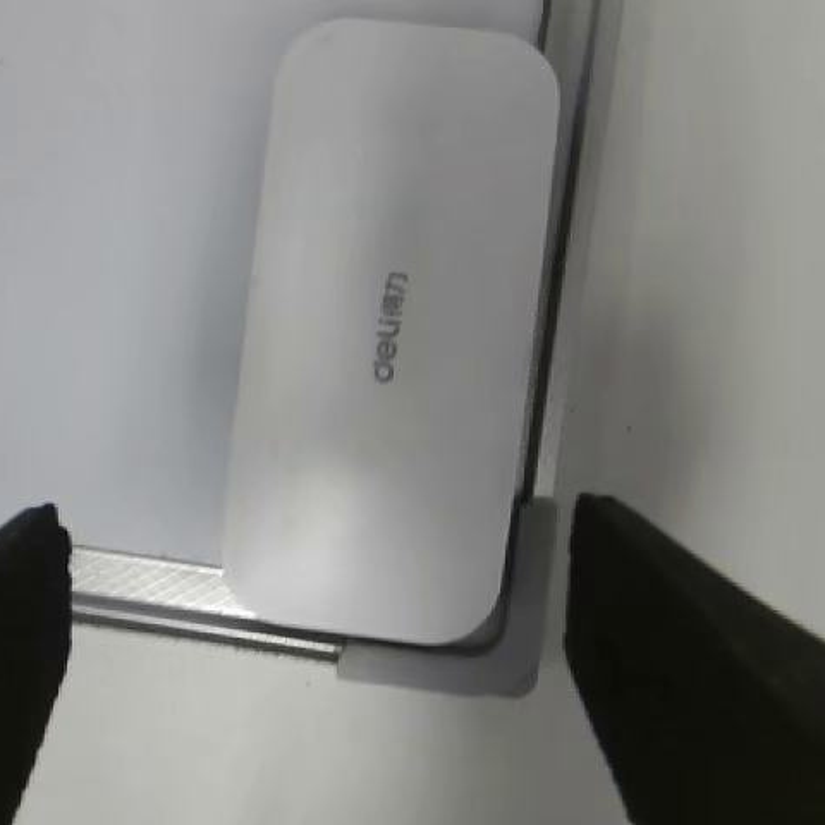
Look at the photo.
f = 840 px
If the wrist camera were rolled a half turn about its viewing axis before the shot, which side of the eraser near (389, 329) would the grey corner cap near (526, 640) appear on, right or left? Left
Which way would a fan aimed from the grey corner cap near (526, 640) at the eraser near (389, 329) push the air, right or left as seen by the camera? Left
